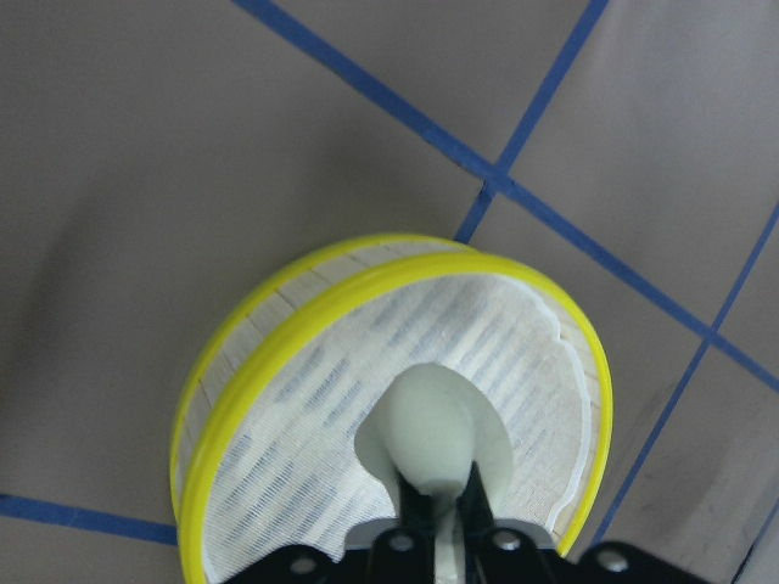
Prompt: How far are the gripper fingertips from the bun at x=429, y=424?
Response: 22 mm from the fingertips.

